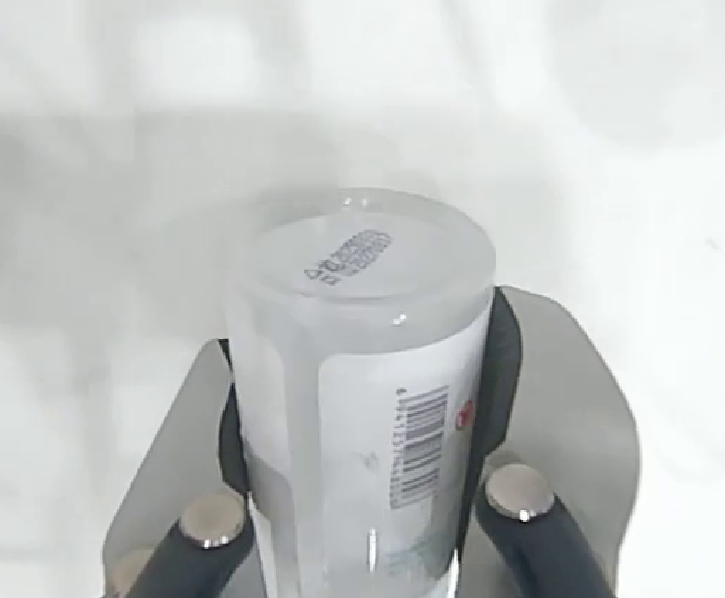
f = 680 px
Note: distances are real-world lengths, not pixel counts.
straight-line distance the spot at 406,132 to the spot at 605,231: 42 mm.
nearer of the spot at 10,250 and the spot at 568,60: The spot at 568,60.
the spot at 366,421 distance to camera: 88 mm.
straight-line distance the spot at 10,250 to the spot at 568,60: 107 mm.
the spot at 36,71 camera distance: 113 mm.
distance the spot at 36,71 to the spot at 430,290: 77 mm.
